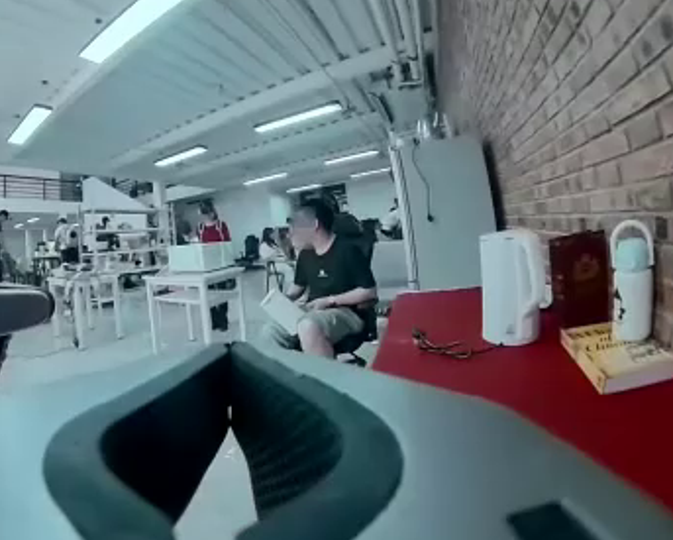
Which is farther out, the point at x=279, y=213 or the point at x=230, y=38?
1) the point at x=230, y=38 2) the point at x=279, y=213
2
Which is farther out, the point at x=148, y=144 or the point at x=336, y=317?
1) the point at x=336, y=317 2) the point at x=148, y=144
2
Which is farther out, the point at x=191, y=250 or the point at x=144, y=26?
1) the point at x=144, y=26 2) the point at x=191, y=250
2
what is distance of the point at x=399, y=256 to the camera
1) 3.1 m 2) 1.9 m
1
